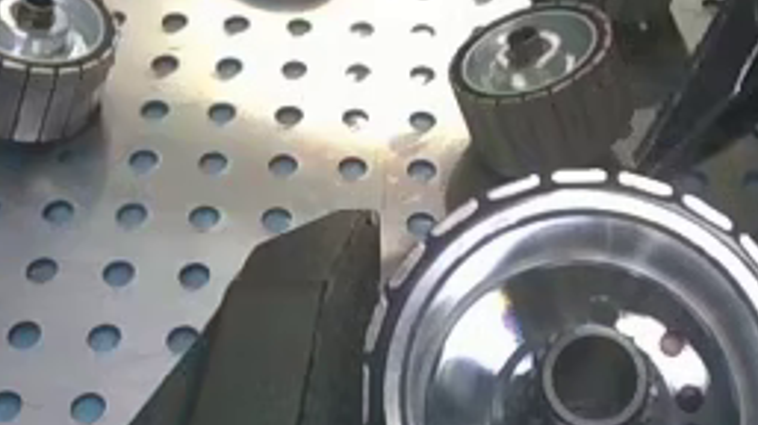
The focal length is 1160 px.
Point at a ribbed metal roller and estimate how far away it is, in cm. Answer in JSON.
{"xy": [541, 81], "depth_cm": 24.6}
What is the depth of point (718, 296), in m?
0.094
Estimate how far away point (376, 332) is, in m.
0.097
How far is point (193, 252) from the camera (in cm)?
23.0
